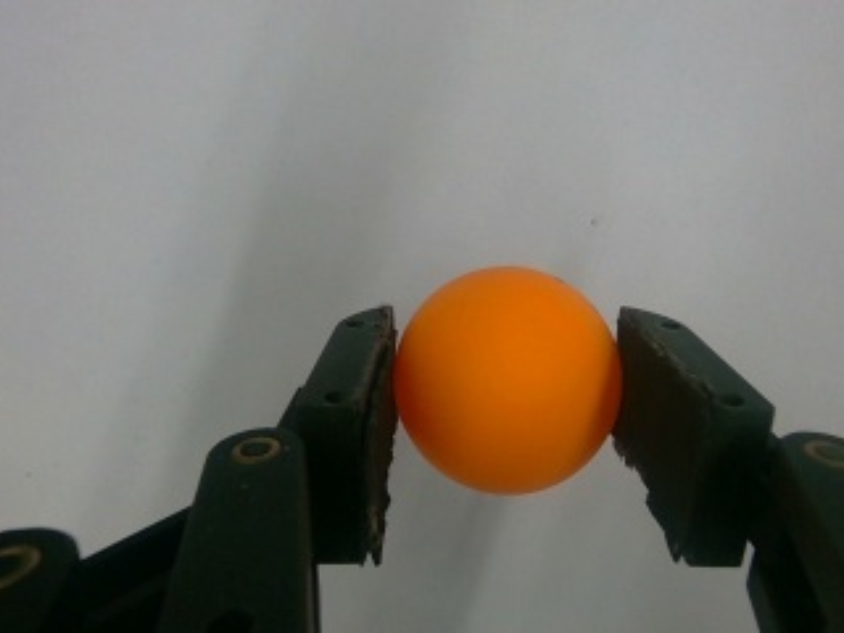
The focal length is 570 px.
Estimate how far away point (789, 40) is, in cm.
16.8
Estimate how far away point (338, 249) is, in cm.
18.4
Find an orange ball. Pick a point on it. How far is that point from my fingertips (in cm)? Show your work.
Where the fingertips would meet: at (505, 354), depth: about 11.4 cm
Orange ball: at (507, 354), depth: about 7.9 cm
Forward = object depth - fingertip depth = 7.9 - 11.4 = -3.5 cm
Right of the fingertips: about -0.3 cm
Down from the fingertips: about -0.2 cm
Distance = sqrt(forward^2 + right^2 + down^2) = sqrt((-3.5)^2 + (-0.3)^2 + (-0.2)^2) = 3.5 cm
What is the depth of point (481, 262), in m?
0.176
